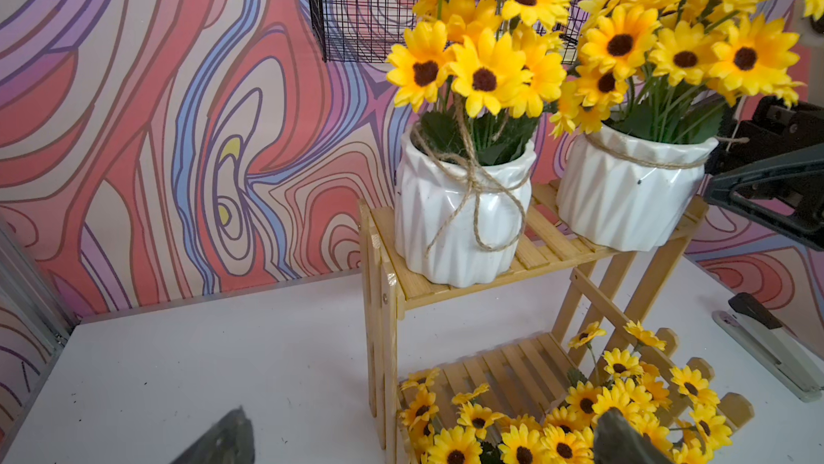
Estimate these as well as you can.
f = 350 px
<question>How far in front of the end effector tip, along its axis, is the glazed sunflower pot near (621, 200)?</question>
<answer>17 cm.</answer>
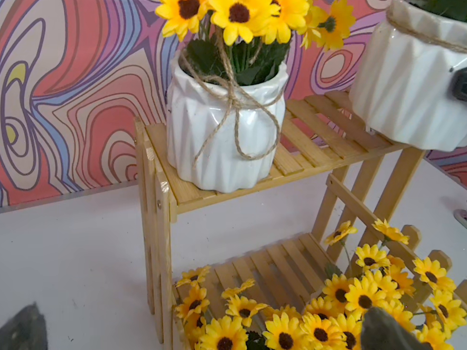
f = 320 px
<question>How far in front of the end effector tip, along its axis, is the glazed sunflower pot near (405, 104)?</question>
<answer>15 cm.</answer>
